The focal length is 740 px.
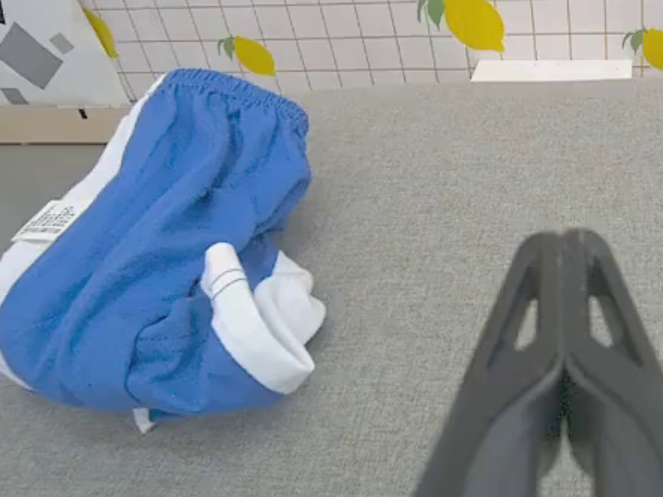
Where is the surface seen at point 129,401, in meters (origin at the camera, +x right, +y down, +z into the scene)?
(-0.065, 0.051, 0.273)

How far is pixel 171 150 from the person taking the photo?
346mm

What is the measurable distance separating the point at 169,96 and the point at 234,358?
0.155 metres

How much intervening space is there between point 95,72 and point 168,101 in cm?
89.7

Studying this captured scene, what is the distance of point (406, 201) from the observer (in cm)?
37.4

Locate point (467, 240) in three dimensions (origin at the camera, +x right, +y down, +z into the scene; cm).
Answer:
(6.2, -0.4, 33.7)

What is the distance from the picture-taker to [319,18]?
100.8cm

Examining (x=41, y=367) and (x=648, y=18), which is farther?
(x=648, y=18)

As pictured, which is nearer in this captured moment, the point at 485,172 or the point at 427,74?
the point at 485,172

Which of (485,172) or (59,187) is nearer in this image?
(485,172)

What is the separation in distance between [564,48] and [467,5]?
5.51 inches

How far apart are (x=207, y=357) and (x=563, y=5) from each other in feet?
2.538

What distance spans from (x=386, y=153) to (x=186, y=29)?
2.471ft

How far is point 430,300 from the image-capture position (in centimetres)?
31.3

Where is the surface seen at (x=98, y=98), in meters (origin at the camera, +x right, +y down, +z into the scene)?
(-0.347, -0.235, 1.226)

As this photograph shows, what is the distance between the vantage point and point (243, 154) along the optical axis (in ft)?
1.127

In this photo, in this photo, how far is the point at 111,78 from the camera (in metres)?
1.193

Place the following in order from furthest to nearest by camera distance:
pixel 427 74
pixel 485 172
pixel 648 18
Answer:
pixel 427 74, pixel 648 18, pixel 485 172

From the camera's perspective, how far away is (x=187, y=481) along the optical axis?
0.285 metres

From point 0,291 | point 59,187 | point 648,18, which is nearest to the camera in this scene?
point 0,291

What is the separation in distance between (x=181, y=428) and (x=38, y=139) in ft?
3.769

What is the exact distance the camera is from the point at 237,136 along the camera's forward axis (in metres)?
0.352

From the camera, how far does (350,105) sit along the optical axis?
492mm
